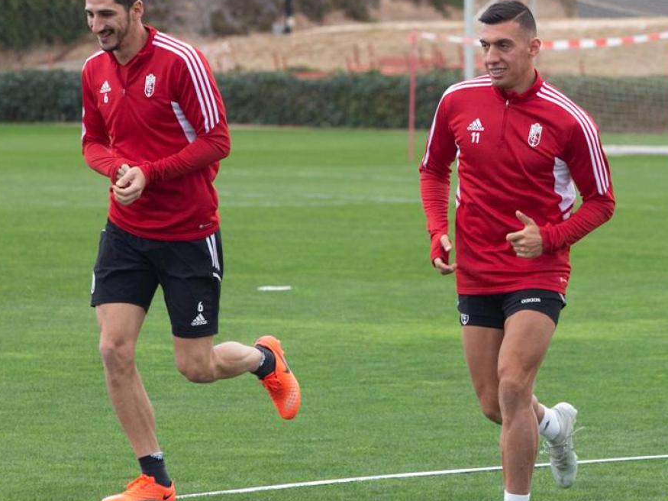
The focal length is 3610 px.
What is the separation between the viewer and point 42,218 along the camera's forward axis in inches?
1788

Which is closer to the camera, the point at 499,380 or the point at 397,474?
the point at 499,380

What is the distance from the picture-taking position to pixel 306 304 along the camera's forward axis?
2980 centimetres

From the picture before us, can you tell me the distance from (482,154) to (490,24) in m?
0.53

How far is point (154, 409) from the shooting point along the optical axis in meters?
19.8

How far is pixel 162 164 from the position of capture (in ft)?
49.5

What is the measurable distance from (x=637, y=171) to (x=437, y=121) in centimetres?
5389

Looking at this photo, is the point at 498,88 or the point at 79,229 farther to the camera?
the point at 79,229

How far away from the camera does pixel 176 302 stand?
15.6 meters

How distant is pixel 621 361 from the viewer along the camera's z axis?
2381 centimetres

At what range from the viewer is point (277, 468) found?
16.7 meters

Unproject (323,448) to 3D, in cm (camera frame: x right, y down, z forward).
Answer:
(-5, 97, 1762)

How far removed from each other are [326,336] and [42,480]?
33.2 ft

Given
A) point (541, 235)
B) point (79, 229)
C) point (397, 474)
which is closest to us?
point (541, 235)

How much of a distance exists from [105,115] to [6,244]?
23616 millimetres

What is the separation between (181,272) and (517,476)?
250cm

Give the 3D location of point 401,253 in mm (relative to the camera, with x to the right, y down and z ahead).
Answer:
(724, 37, 38479)

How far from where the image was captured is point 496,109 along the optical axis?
14120mm

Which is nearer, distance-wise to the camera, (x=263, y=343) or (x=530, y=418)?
(x=530, y=418)

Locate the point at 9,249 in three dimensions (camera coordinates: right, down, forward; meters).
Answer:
(-3.42, -0.01, 38.03)

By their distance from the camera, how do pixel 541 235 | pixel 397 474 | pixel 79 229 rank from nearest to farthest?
pixel 541 235 → pixel 397 474 → pixel 79 229

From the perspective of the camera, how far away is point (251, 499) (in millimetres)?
15345

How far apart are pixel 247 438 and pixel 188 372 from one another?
7.60 ft
